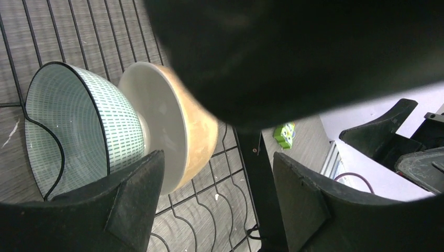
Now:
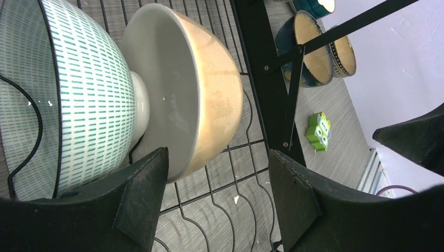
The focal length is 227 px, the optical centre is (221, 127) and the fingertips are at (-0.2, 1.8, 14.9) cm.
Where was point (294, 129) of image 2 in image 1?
[261, 137]
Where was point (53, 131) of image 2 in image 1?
[74, 156]
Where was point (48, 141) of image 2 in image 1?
[71, 164]
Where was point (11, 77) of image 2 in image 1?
[36, 119]
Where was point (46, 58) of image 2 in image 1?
[64, 101]
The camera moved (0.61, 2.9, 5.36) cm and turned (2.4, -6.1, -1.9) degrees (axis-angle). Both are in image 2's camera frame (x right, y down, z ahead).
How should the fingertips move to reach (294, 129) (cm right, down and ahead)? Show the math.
Match in image 1: (261, 137)
Lens distortion: small
Without the rotation = (261, 137) rotated by (-2.4, 6.1, 1.9) degrees = (286, 149)
Shift in y = 149 - 129 = 20 px
Pixels from centre = 149 - 127 = 22 px
Depth = (focal length * move down - pixels from centre * move ahead) / shift = (227 * 2.9 - 22 * 5.36) / 20 = (658.3 - 117.92) / 20 = 540.38 / 20 = 27.0 cm
Right of the camera = (x - centre x) * depth / focal length = (294 - 221) * 27.0 / 227 = 8.7 cm
Down from the camera = (y - centre y) * depth / focal length = (129 - 127) * 27.0 / 227 = 0.2 cm
From the fingertips = (right, down, depth) - fingertips = (8.7, 0.2, 27.0) - (-0.2, 1.8, 14.9) = (8.9, -1.6, 12.1) cm
Between the fingers? no
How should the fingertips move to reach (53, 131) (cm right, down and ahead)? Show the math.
Match in image 1: (74, 156)
Lens distortion: small
Without the rotation = (74, 156) rotated by (-2.4, 6.1, 1.9) degrees = (105, 159)
Shift in x = 105 - 53 = 52 px
Pixels from centre = 105 - 221 = -116 px
Depth = (focal length * move right - pixels from centre * move ahead) / shift = (227 * 0.61 - (-116) * 5.36) / 52 = (138.47 - (-621.76)) / 52 = 760.23 / 52 = 14.6 cm
Right of the camera ≈ -11.0 cm
Down from the camera ≈ 0.3 cm
From the fingertips = (right, down, depth) - fingertips = (-11.0, 0.3, 14.6) - (-0.2, 1.8, 14.9) = (-10.8, -1.5, -0.3) cm
Between the fingers? no
